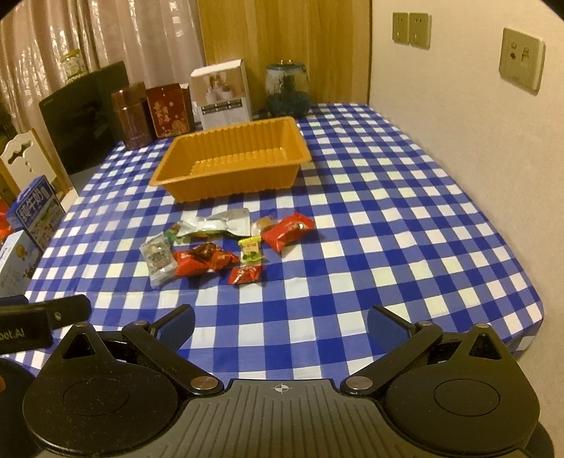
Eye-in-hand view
The object referred to as the red wrapper at column 296, row 224 is roughly 6 cm long.
Between the orange tray and the red wrapper at column 296, row 224, the one more in the foreground is the red wrapper.
The width of the red wrapper at column 296, row 224 is 3 cm.
